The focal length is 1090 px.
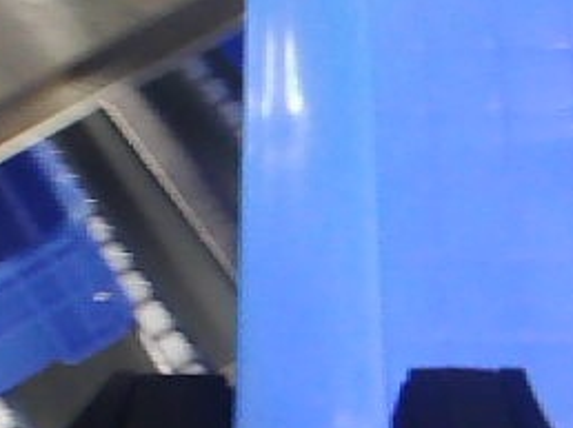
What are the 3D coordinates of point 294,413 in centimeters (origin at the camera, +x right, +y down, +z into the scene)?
(0.1, 1.9, 10.9)

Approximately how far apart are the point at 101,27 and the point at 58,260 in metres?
0.416

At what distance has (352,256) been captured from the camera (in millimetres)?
105

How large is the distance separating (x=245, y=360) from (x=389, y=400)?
2.1cm

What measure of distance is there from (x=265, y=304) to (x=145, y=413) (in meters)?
0.018

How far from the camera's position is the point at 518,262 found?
279 millimetres

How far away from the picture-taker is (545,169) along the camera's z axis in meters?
0.292

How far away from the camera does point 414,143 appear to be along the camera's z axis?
0.998 ft

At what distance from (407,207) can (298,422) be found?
0.196 m

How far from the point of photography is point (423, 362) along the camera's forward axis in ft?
1.020

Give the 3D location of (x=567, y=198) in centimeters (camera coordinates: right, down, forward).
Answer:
(7.4, -0.4, 28.8)

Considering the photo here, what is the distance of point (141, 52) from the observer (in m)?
0.453

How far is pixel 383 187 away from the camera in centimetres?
30.6

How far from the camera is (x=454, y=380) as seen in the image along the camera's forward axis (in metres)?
0.112

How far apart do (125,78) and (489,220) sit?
215 millimetres

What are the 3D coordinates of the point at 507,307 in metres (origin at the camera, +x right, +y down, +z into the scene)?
(0.053, 0.022, 0.266)

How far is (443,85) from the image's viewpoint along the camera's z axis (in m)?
0.308
